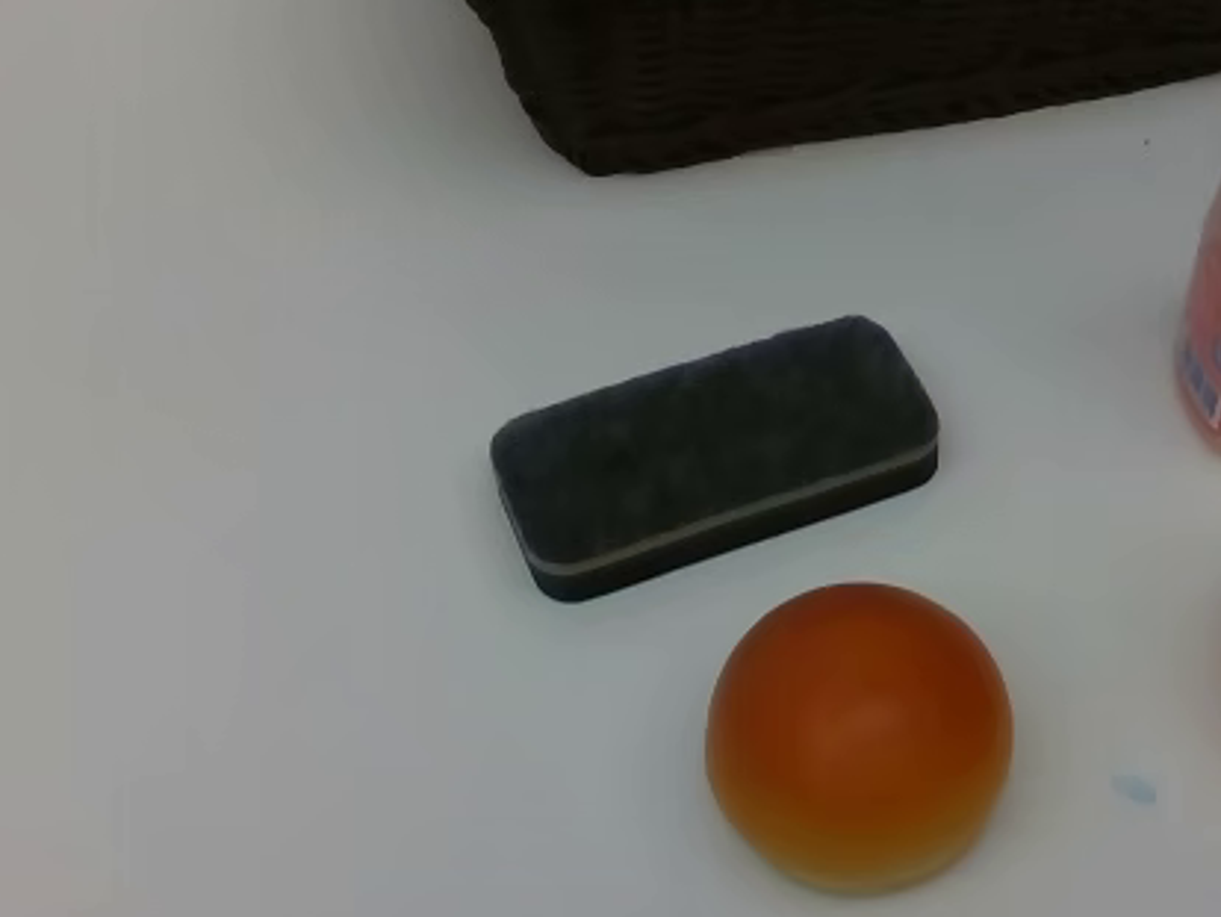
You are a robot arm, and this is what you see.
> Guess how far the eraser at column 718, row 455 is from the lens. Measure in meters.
0.42 m
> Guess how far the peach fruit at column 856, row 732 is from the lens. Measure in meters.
0.34 m
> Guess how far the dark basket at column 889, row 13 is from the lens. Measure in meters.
0.47 m
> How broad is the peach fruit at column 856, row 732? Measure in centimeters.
6 cm
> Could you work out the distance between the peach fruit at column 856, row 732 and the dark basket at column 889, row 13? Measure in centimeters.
22 cm
